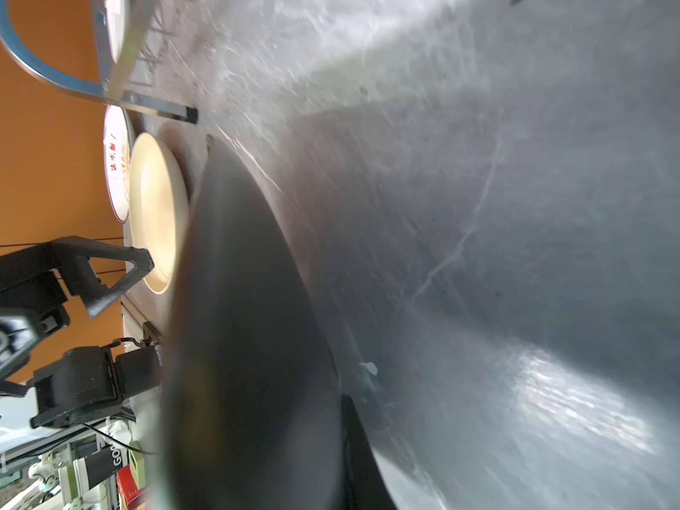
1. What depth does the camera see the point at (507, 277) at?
5.2 inches
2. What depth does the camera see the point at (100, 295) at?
8.8 inches
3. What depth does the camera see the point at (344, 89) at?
6.9 inches
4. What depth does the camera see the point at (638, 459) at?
4.5 inches
